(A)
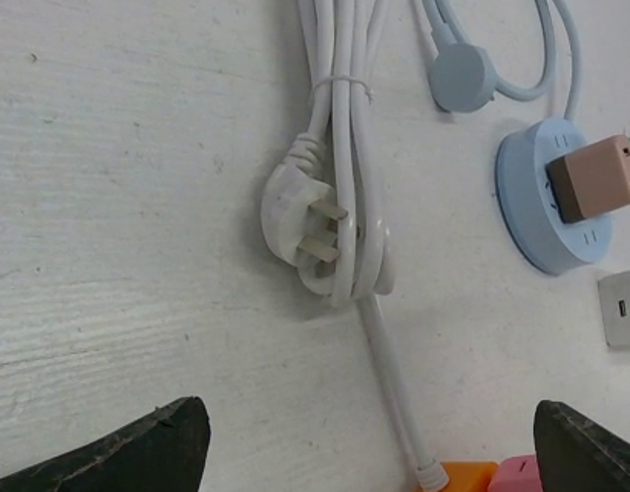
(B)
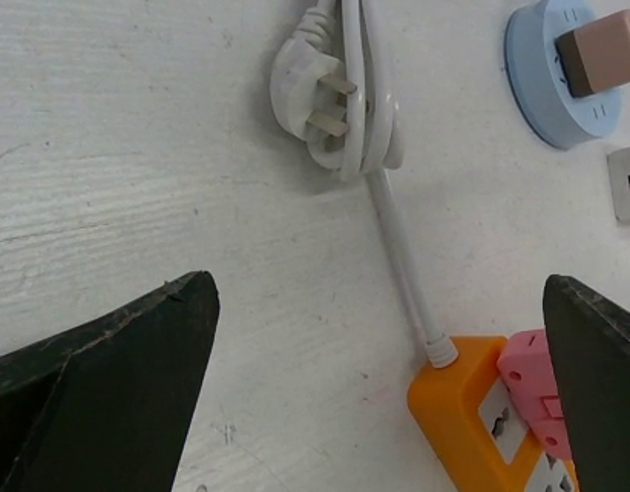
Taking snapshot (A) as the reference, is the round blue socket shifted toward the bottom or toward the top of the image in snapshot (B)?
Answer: Toward the top
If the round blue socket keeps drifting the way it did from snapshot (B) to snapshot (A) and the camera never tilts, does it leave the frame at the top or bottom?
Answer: Bottom
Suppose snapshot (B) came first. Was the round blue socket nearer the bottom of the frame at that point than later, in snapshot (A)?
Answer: No
